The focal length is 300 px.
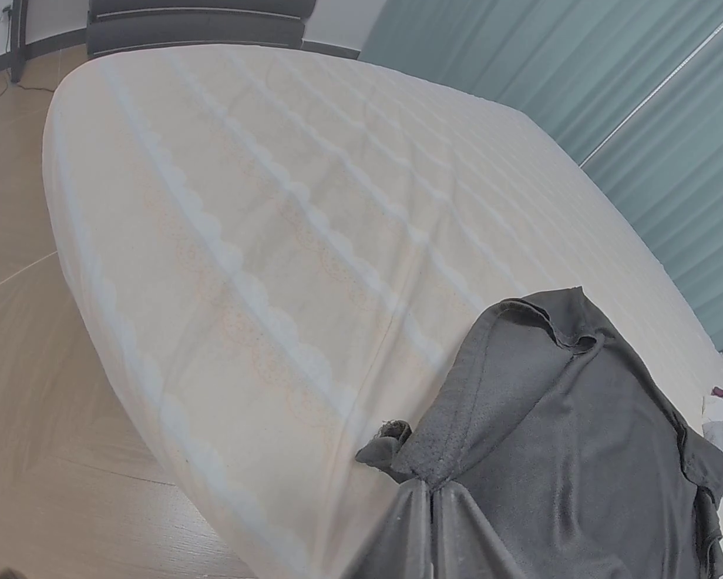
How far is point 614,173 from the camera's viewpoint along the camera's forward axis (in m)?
1.122

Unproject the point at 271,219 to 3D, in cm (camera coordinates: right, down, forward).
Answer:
(-6.5, -5.0, 22.0)

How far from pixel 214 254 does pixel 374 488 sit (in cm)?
16.5

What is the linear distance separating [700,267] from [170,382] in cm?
187.9

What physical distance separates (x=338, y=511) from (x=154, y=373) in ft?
0.380

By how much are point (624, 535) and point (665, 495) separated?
12.4cm

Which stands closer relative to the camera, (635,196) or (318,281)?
(318,281)

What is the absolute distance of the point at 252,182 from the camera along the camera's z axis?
235 mm

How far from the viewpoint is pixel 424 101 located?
540 mm

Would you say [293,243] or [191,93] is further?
[191,93]

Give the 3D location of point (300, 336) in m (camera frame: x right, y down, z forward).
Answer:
(-0.036, 0.027, 0.178)

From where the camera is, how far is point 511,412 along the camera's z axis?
0.571ft

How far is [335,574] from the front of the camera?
11.0 centimetres

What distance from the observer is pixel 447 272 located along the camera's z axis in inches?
10.13

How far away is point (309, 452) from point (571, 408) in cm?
21.9

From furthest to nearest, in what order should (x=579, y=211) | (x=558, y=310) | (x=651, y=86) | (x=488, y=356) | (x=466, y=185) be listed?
(x=651, y=86)
(x=579, y=211)
(x=466, y=185)
(x=558, y=310)
(x=488, y=356)

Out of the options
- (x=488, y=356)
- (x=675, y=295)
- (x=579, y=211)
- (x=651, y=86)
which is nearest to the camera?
(x=488, y=356)

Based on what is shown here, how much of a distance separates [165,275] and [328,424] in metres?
0.126

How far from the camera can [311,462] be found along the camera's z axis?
14.0 cm

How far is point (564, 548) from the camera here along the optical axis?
13.0 cm

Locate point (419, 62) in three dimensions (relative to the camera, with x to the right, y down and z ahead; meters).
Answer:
(0.286, -1.420, 1.660)

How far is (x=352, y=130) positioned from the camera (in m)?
0.343

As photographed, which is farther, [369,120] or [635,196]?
[635,196]
